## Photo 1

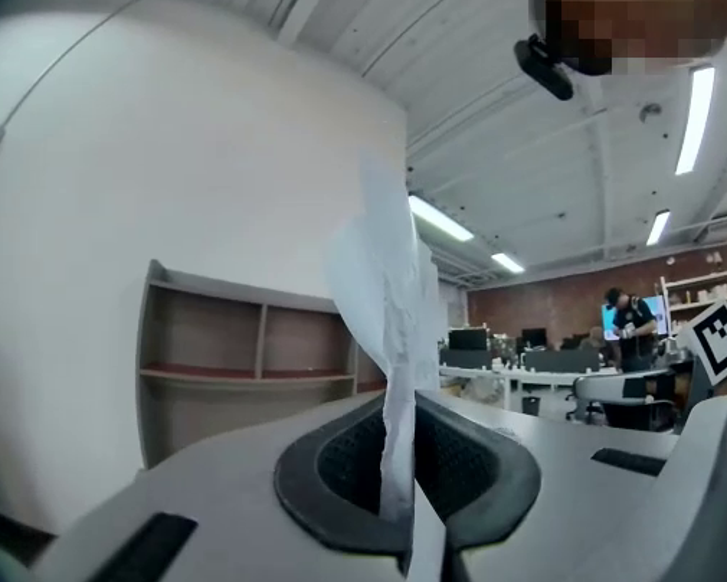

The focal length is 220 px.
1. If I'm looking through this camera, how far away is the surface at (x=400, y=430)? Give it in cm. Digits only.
9.0
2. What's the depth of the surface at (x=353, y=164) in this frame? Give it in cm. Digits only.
101.8
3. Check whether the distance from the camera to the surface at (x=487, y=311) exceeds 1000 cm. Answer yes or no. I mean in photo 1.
No.
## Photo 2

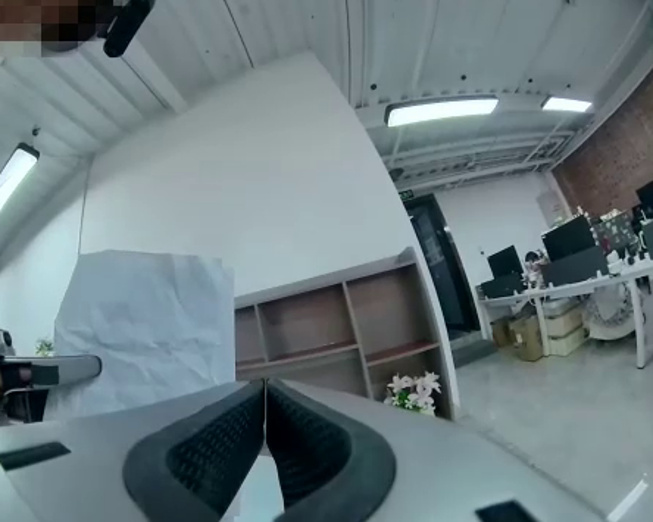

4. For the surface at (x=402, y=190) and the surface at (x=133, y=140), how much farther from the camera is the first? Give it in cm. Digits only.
244.0
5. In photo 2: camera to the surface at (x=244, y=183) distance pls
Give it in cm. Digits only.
99.4
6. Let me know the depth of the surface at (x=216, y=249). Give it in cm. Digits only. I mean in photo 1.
64.3
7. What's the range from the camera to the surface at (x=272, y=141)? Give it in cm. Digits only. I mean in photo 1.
78.1
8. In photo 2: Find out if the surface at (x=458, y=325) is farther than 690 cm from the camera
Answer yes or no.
No.
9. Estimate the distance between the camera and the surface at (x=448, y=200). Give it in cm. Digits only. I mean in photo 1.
257.8
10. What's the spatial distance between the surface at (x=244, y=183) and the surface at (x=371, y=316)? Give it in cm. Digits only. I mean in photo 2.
82.4
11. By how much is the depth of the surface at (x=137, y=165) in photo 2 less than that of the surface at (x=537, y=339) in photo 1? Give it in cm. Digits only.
293.4
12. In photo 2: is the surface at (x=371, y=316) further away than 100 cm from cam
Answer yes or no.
No.
